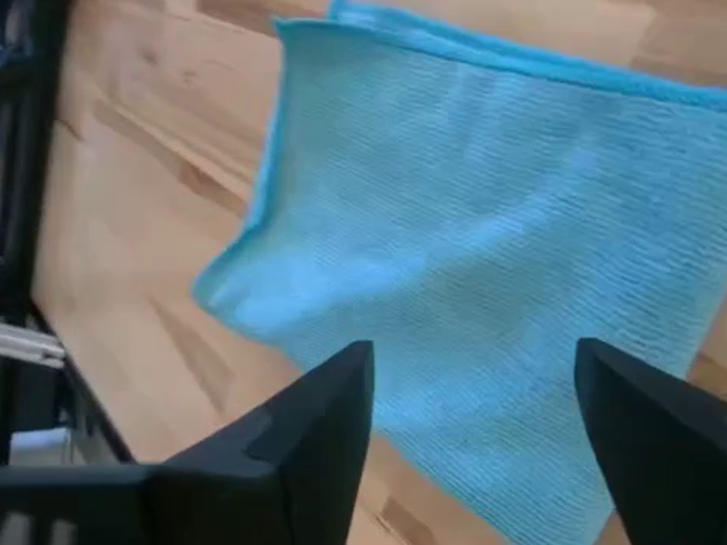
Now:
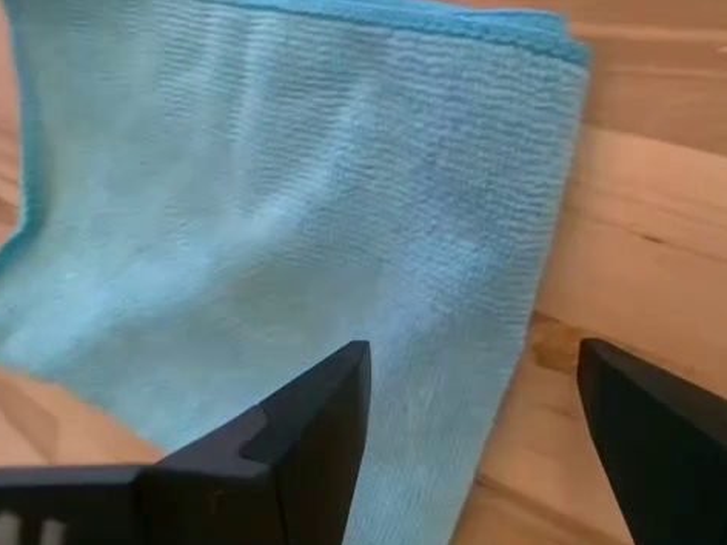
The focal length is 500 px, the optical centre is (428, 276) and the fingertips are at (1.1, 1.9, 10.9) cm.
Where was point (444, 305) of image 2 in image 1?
[630, 317]
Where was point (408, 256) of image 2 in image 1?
[605, 274]
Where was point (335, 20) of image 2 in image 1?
[571, 84]
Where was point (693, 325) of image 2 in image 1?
out of view
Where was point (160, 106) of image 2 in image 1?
[397, 137]
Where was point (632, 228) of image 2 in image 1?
out of view
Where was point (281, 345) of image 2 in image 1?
[475, 335]
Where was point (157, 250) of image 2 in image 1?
[378, 249]
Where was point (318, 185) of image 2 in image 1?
[532, 210]
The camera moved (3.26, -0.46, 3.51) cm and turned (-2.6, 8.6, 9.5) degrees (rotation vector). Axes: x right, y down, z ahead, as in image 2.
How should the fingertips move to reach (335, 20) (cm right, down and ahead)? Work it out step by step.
Match in image 1: (571, 84)
Lens distortion: small
Corrected for the turn = (571, 84) rotated by (2.6, -8.6, -9.5) degrees = (460, 48)
Parallax in x = 460 - 335 = 125 px
Pixels from centre = 460 - 428 = 32 px
Depth = (focal length * move right - pixels from centre * move ahead) / parallax = (500 * 3.26 - 32 * 3.51) / 125 = (1630 - 112.32) / 125 = 1517.68 / 125 = 12.1 cm
Right of the camera = (x - centre x) * depth / focal length = (335 - 428) * 12.1 / 500 = -2.3 cm
Down from the camera = (y - centre y) * depth / focal length = (20 - 276) * 12.1 / 500 = -6.2 cm
From the fingertips = (right, down, depth) - fingertips = (-2.3, -6.2, 12.1) - (1.1, 1.9, 10.9) = (-3.4, -8.1, 1.2) cm
Would the fingertips close on that exact spot? no
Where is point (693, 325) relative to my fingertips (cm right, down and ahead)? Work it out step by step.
Match in image 1: out of view, so can't triangulate
Estimated depth ≈ 10.6 cm
Right of the camera = (x - centre x) * depth / focal length = (693 - 428) * 10.6 / 500 = 5.6 cm
Down from the camera = (y - centre y) * depth / focal length = (325 - 276) * 10.6 / 500 = 1.0 cm
From the fingertips = (right, down, depth) - fingertips = (5.6, 1.0, 10.6) - (1.1, 1.9, 10.9) = (4.5, -0.9, -0.3) cm
Would the fingertips close on that exact spot? maybe
